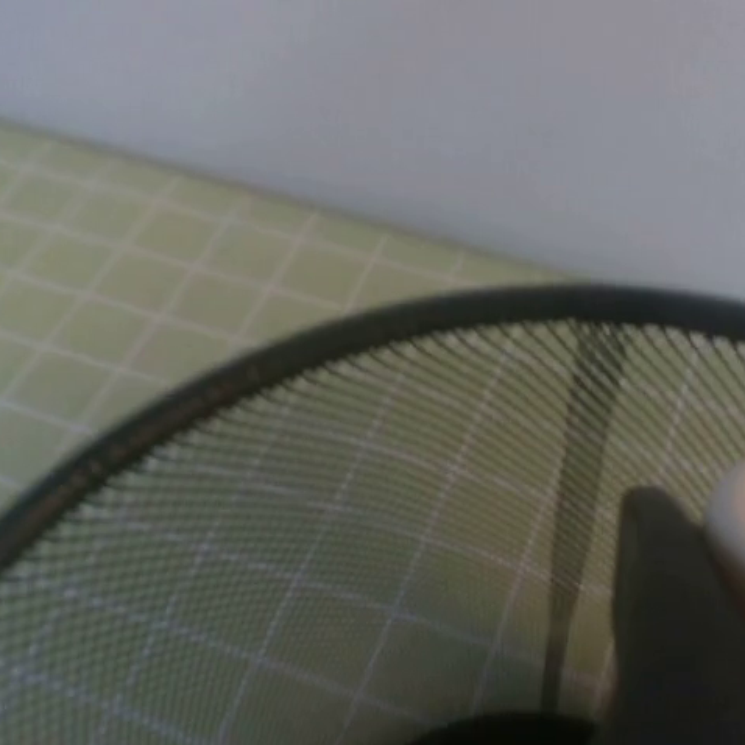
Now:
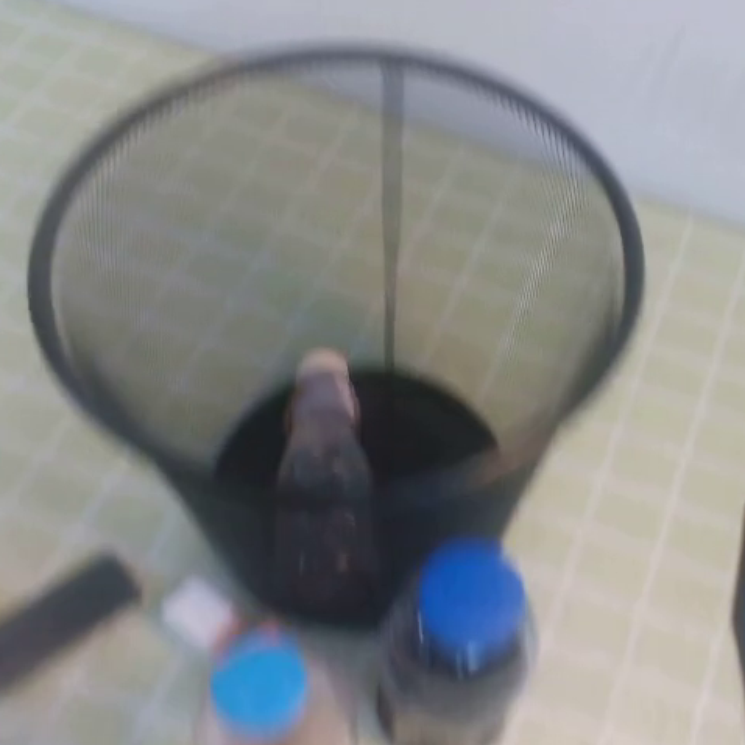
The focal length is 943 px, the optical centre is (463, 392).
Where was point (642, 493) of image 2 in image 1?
out of view
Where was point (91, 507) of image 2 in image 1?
out of view
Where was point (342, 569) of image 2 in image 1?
out of view
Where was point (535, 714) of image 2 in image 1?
out of view
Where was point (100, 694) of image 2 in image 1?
out of view
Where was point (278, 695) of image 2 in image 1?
out of view
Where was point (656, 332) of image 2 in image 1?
out of view
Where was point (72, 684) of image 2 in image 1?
out of view
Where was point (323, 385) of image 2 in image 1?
out of view
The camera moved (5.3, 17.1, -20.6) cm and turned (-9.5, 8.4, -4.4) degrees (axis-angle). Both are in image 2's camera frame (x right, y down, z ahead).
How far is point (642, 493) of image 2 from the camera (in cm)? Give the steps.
Same point in image 1: out of view, so can't triangulate
Estimated depth ≈ 60.3 cm
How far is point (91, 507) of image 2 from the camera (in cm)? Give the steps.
Same point in image 1: out of view, so can't triangulate
Estimated depth ≈ 59.3 cm
